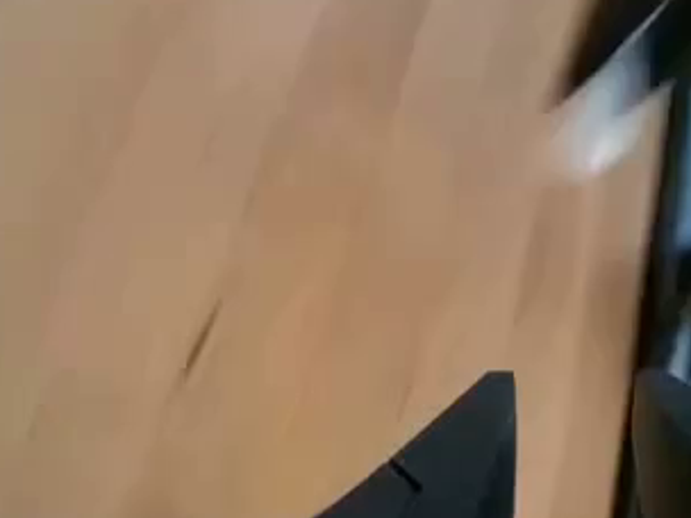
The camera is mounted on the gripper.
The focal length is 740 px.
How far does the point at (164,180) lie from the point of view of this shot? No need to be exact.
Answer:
Roughly 0.29 m from the viewpoint.
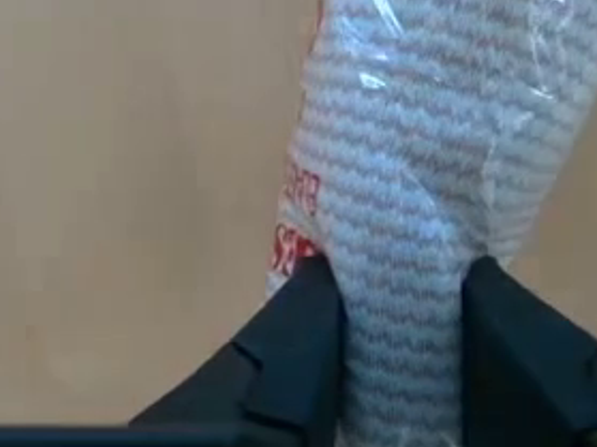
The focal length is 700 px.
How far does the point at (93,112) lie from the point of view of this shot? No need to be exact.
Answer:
Roughly 0.17 m from the viewpoint.
